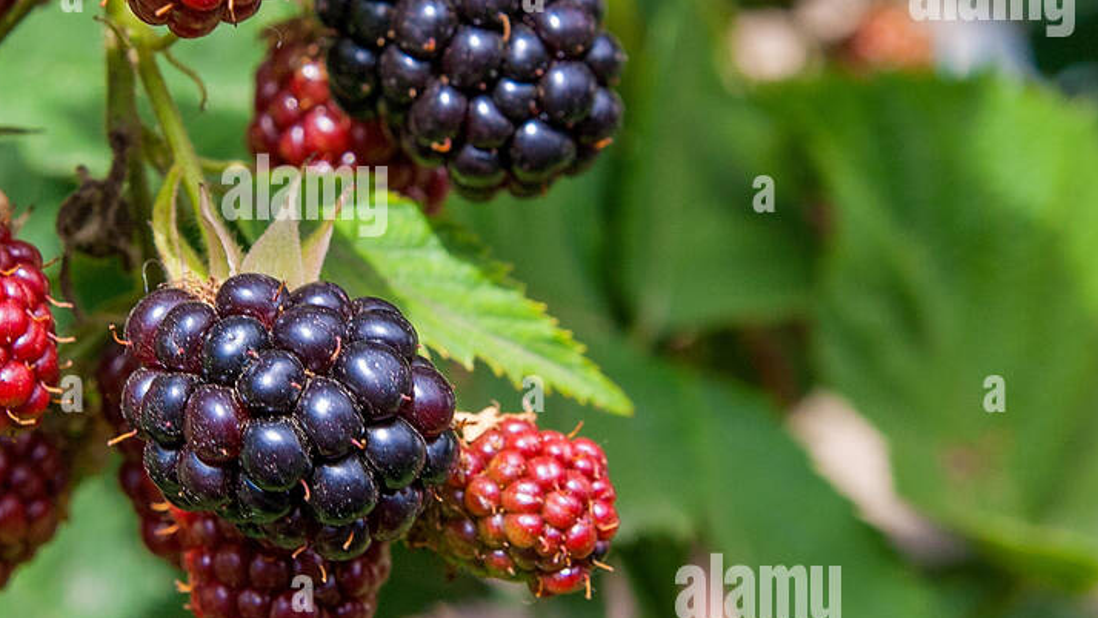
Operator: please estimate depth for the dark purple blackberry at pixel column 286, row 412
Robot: About 17.5 centimeters.
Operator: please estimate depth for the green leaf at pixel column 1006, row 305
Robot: About 28.6 centimeters.
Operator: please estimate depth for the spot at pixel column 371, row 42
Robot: About 19.2 centimeters.
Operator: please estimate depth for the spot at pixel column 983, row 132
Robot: About 28.3 centimeters.
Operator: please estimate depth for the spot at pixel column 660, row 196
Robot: About 25.7 centimeters.
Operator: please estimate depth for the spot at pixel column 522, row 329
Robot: About 19.2 centimeters.
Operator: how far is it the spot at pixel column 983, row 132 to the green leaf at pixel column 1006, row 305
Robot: About 1.9 centimeters.
